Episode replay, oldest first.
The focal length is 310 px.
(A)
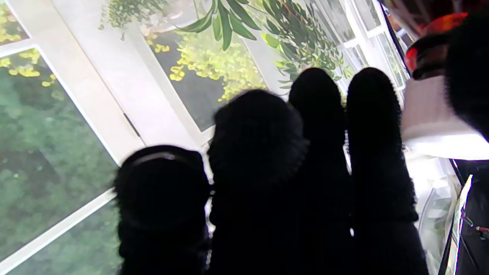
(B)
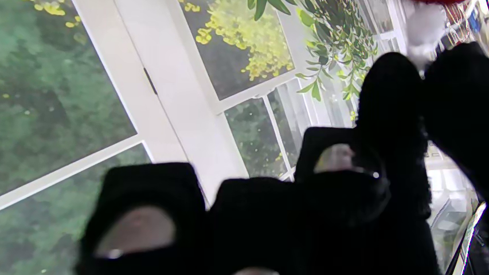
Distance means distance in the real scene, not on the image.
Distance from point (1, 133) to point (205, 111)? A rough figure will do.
Just about 0.24 m.

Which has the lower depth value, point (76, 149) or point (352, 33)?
Point (76, 149) is closer.

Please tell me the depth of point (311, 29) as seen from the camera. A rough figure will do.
I'd say 0.65 m.

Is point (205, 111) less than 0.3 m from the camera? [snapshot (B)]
No.

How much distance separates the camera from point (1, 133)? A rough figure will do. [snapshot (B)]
Estimated at 0.37 m.

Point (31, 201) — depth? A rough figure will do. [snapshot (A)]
About 0.40 m.

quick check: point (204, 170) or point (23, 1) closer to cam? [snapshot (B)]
Point (23, 1) is in front.

